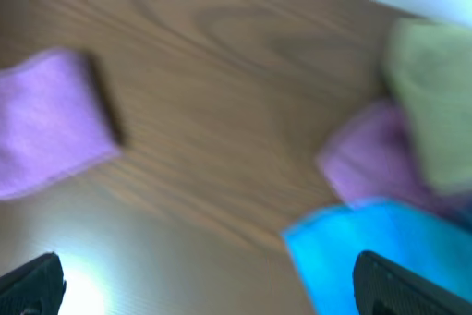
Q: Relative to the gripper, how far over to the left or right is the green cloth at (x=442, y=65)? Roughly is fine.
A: Right: 28 centimetres
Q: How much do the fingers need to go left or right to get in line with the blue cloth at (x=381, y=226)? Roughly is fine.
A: Right: 20 centimetres
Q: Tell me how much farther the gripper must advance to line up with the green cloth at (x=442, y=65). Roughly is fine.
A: 29 centimetres
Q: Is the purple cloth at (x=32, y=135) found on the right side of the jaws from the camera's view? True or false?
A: False
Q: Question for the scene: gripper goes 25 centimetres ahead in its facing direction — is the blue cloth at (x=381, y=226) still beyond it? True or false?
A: False
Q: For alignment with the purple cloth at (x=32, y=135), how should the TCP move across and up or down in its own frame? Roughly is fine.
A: Left: 18 centimetres, down: 3 centimetres
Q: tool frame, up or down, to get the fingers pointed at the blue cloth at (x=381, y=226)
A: Down
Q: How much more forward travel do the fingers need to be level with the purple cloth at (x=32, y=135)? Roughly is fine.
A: 23 centimetres
